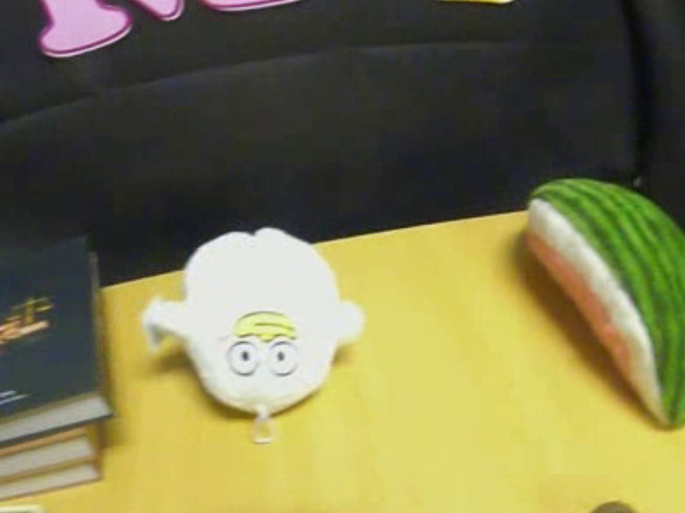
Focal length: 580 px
Question: Checking: how far is the point at (22, 361) from my camera right now in centimetres? No need to be exact. Use a full sentence.
Answer: The point at (22, 361) has a depth from the camera of 43 cm.

Question: Does the white plush toy at (255, 324) sit beyond the 90 cm mark from the camera? Yes or no?
Answer: no

Question: What's the camera depth reading for the point at (356, 128) in centimetres? No need to be exact. Use a full sentence.
Answer: In this image, the depth of the point at (356, 128) is roughly 80 cm.

Question: Tell me which of the point at (388, 57) and the point at (131, 363) is more distant from the lens. Use a full sentence.
Answer: Of the point at (388, 57) and the point at (131, 363), the one with the larger depth is the point at (388, 57).

Question: What's the length of the vector from the white plush toy at (255, 324) to the point at (131, 363) in centimetres? No need to be exact. Use a full sentence.
Answer: The distance from the white plush toy at (255, 324) to the point at (131, 363) is 22 cm.

